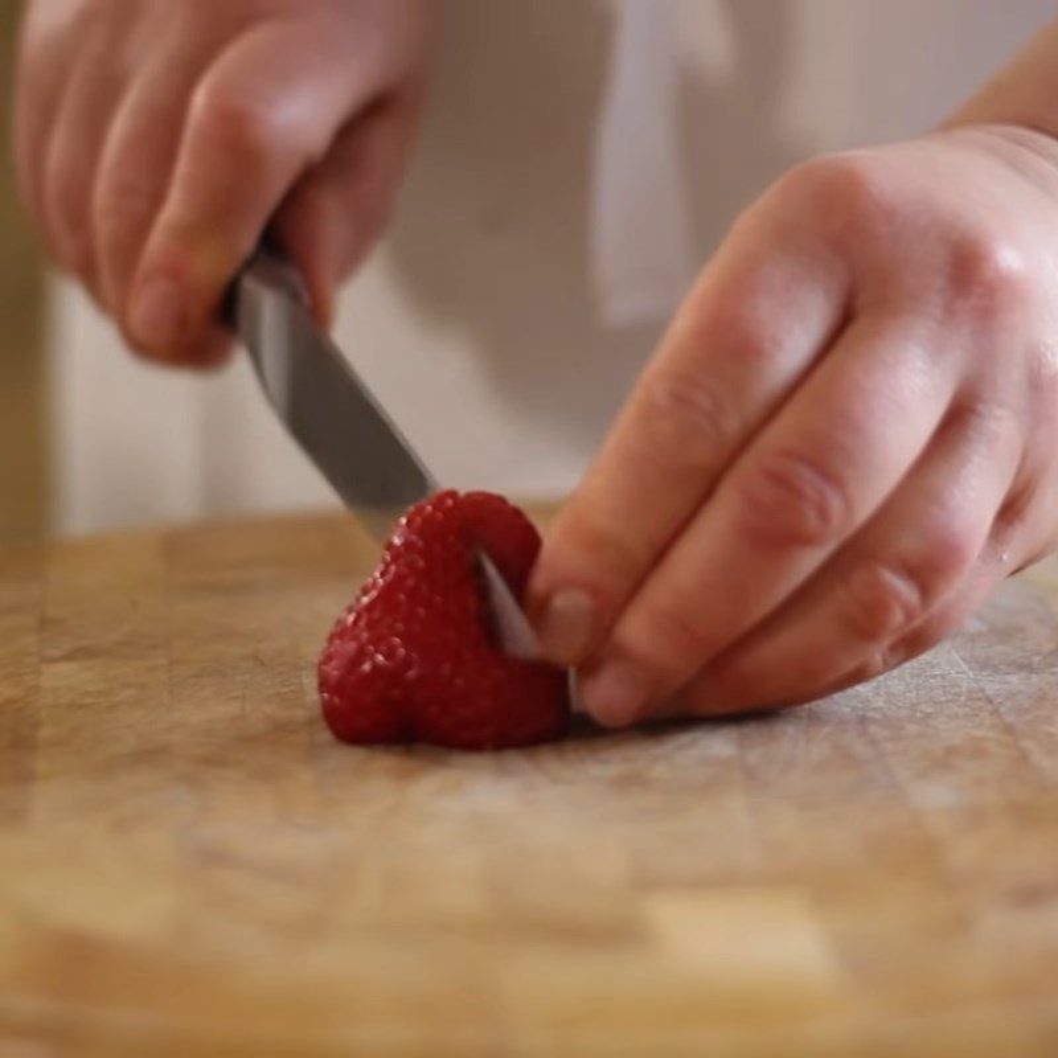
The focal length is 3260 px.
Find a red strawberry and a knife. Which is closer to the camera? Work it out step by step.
Red strawberry: pixel (441, 638), depth ≈ 50.4 cm
Knife: pixel (343, 422), depth ≈ 57.3 cm
Comparison: 50.4 < 57.3
Closer to the camera: red strawberry
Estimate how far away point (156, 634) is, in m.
0.575
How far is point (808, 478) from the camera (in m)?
0.471
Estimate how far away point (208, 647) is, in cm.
56.4
